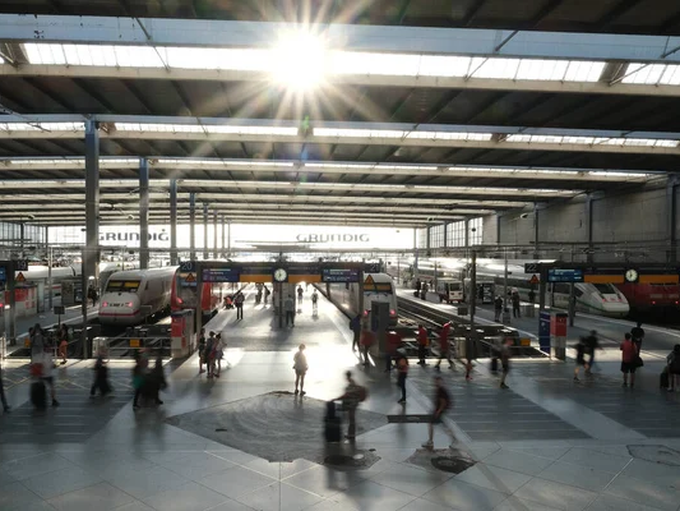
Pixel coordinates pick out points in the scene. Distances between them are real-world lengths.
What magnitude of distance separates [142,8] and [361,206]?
46501 millimetres

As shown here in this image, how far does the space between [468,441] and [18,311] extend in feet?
87.8

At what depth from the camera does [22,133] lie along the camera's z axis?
28.3 metres

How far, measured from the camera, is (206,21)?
1717 cm

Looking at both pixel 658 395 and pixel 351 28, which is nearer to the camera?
pixel 658 395

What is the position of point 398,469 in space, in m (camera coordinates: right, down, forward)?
(0.93, 3.41, 7.94)

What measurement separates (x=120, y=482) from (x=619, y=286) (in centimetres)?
3359

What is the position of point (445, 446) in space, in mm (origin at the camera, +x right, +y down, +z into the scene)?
(1894, 3421, 8965)

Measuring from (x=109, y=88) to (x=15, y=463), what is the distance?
60.9 feet

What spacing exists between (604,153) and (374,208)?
3293cm

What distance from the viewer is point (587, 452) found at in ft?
28.9

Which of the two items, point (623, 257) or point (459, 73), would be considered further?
point (623, 257)

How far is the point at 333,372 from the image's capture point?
1462 cm

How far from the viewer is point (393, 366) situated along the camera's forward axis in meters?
15.5

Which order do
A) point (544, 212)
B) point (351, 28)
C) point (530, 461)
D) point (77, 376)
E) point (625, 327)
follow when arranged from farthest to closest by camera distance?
point (544, 212) → point (625, 327) → point (351, 28) → point (77, 376) → point (530, 461)

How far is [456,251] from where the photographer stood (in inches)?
1580

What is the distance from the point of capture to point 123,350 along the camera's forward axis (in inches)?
800

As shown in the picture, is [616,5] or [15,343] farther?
[15,343]

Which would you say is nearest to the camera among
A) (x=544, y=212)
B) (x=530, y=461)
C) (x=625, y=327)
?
(x=530, y=461)

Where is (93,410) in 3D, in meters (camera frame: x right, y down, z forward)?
(-5.44, 3.42, 10.78)

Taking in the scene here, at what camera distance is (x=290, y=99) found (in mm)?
22827

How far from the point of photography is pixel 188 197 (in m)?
60.5

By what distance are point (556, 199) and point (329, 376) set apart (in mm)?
43873
